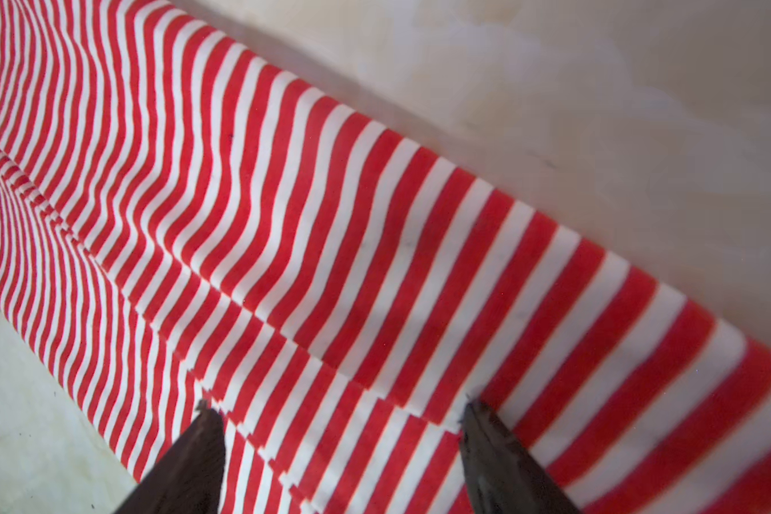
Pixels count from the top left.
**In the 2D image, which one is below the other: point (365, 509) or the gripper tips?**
Point (365, 509) appears below the gripper tips in the 2D image.

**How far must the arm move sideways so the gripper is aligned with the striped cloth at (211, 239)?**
Should be 1.8 inches to the left.

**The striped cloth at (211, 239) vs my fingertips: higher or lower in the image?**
The striped cloth at (211, 239) is higher in the image.

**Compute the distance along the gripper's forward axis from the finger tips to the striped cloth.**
2.0 inches.

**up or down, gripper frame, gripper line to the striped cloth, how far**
0.9 inches up in the wrist view.

